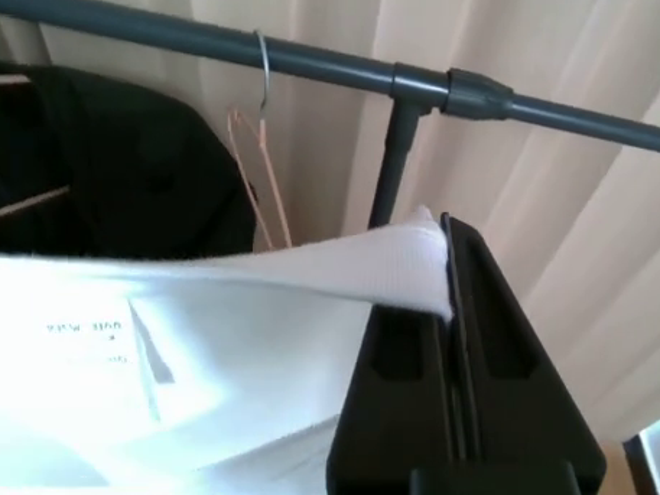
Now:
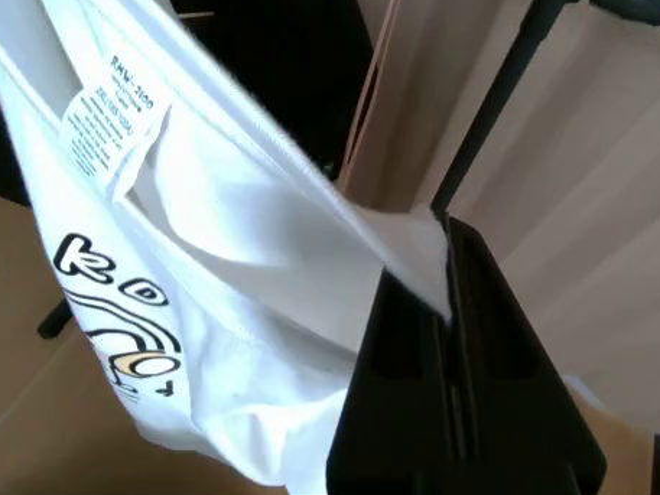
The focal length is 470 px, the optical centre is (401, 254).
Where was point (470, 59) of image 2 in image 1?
[344, 160]
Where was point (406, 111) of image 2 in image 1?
[297, 218]
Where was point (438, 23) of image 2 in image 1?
[304, 134]
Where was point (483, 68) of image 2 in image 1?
[359, 165]
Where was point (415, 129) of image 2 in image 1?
[310, 232]
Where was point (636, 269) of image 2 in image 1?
[553, 300]
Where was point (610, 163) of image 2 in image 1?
[499, 217]
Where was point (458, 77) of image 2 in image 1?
[338, 177]
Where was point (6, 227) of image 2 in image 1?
out of view
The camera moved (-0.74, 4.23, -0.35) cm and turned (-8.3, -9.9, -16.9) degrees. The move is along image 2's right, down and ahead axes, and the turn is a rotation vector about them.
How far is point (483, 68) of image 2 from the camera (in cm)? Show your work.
Same point in image 1: (359, 165)
Lens distortion: small
With the camera's turn undone = (359, 165) rotated by (8.3, 9.9, 16.9) degrees = (479, 96)
Shift in y = 96 - 68 = 28 px
Pixels from centre = 96 - 254 = -158 px
Depth = (focal length * move down - pixels from centre * move ahead) / shift = (470 * 4.23 - (-158) * (-0.35)) / 28 = (1988.1 - 55.3) / 28 = 1932.8 / 28 = 69.0 cm
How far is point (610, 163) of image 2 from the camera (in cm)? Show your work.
Same point in image 1: (499, 217)
Lens distortion: small
With the camera's turn undone = (499, 217) rotated by (8.3, 9.9, 16.9) degrees = (607, 189)
Shift in y = 189 - 163 = 26 px
Pixels from centre = 189 - 254 = -65 px
Depth = (focal length * move down - pixels from centre * move ahead) / shift = (470 * 4.23 - (-65) * (-0.35)) / 26 = (1988.1 - 22.75) / 26 = 1965.35 / 26 = 75.6 cm
